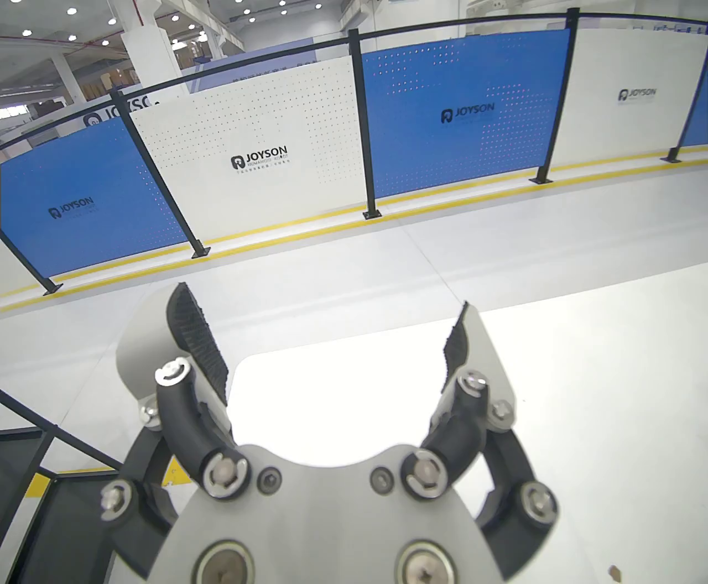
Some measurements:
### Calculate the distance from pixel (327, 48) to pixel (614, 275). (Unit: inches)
78.7

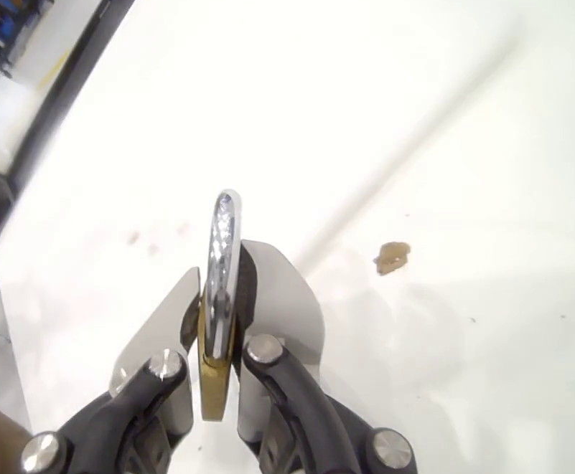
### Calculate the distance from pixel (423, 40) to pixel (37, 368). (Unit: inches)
13.0

